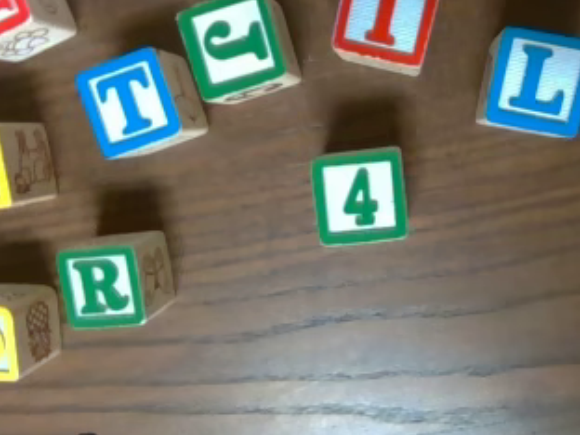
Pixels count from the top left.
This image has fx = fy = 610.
To nest the blue-lettered block at column 536, row 86 onto the green block at column 359, row 186, which horizontal direction must the blue-lettered block at column 536, row 86 move as the camera sees it: right or left?
Answer: left
If paper is unrolled rightward across the image from beyond both, which of the green block at column 359, row 186 or the blue-lettered block at column 536, row 86 vanishes under it second?
Answer: the blue-lettered block
